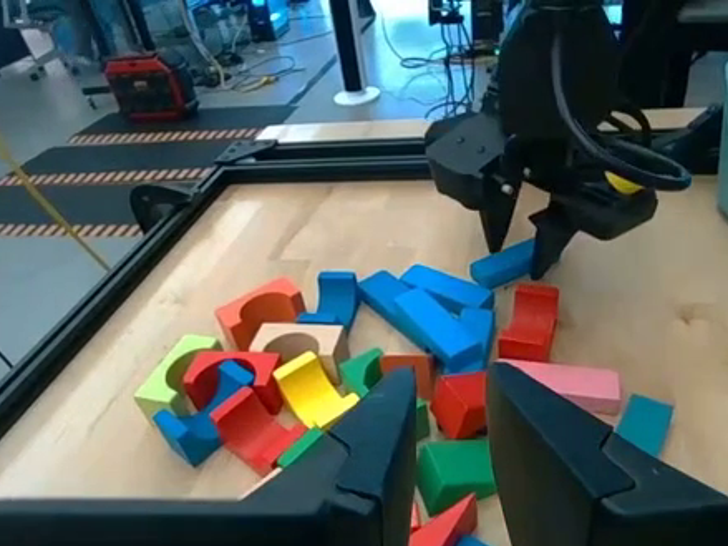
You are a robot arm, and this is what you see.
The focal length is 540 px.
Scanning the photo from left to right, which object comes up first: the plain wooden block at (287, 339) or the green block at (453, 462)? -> the plain wooden block
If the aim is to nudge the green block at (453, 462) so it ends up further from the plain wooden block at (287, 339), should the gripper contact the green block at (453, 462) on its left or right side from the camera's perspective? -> left
